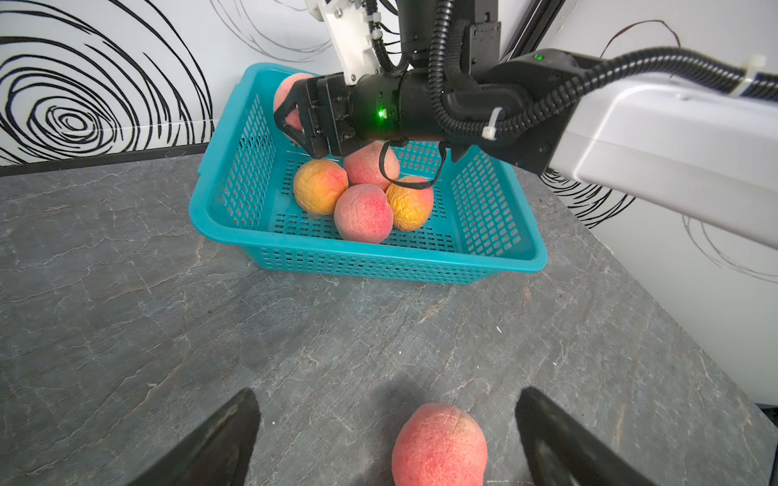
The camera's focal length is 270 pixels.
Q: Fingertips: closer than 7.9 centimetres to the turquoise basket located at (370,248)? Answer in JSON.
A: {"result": false}
